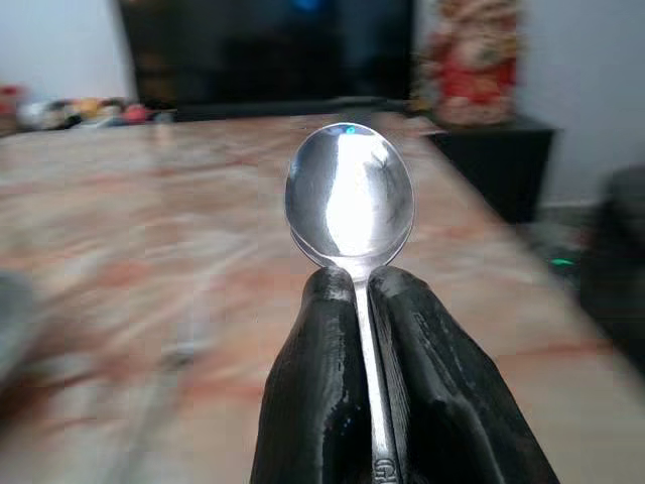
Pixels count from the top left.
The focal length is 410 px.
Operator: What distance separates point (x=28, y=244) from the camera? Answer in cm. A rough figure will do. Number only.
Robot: 41
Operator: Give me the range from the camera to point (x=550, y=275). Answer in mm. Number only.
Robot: 310
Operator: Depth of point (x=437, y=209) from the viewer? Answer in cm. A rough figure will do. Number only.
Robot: 42
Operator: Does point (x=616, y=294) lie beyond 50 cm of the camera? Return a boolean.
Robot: True
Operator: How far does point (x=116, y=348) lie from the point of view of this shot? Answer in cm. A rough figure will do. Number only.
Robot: 27
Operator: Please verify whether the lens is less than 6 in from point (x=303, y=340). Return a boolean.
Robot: True
